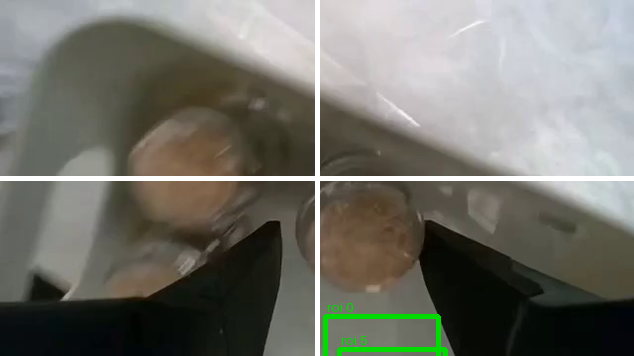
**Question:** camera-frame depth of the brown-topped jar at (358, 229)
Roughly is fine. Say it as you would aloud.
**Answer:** nine centimetres

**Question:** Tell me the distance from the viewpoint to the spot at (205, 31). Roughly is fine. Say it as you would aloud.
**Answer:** fifteen centimetres

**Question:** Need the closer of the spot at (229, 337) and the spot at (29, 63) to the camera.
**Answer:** the spot at (229, 337)

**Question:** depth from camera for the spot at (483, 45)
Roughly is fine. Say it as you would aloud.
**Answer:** fourteen centimetres

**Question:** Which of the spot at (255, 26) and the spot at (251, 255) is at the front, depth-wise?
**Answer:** the spot at (251, 255)

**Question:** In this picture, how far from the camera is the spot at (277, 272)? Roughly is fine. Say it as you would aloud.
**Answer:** ten centimetres

